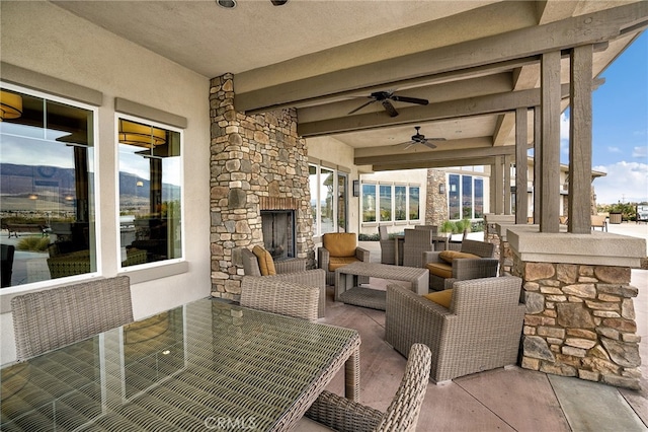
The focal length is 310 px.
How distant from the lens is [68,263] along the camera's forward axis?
3.07m

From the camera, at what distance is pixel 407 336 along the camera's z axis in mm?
2699

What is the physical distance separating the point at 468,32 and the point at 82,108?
4024 millimetres

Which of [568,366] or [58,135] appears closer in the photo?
[568,366]

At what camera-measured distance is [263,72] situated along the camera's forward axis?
13.9 ft

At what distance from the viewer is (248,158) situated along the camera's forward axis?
4.71 metres

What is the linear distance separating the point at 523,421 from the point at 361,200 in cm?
1072

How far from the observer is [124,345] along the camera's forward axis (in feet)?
4.73

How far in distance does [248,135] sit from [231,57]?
3.79 feet

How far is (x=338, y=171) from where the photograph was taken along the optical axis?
891 centimetres

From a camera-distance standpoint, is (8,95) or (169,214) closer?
(8,95)

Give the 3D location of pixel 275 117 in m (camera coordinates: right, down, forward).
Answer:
(-0.87, -1.78, 5.52)

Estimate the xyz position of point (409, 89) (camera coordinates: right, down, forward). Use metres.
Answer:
(1.41, -2.08, 5.05)

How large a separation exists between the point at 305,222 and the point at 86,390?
5.29 meters

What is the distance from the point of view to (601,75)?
15.0ft

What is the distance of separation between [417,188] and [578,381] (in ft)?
43.8

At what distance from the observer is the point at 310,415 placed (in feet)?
4.25

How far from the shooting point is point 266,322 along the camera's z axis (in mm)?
1664

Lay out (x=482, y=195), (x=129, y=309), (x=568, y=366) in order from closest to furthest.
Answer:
1. (x=129, y=309)
2. (x=568, y=366)
3. (x=482, y=195)

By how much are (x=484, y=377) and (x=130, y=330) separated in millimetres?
2508

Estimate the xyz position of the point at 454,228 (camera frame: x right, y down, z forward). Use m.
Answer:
(5.76, 0.56, 13.55)

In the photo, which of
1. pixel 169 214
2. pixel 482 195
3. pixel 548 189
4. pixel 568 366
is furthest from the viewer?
pixel 482 195

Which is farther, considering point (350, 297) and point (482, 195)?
point (482, 195)
